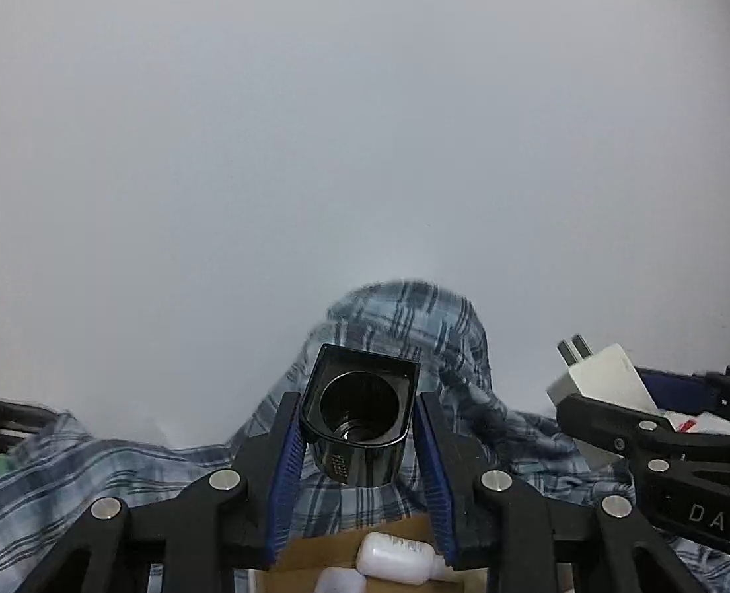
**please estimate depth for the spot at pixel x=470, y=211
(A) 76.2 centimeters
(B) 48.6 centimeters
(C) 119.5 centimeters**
(B)

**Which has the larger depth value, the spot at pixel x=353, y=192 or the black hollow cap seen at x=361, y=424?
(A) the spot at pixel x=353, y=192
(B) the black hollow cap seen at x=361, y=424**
(A)

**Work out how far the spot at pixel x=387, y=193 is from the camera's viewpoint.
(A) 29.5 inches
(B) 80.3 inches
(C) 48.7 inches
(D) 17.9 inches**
(D)

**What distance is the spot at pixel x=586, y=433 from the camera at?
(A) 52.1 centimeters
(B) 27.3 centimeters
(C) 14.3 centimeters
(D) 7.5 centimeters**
(C)

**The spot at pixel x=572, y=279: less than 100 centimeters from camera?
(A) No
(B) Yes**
(B)

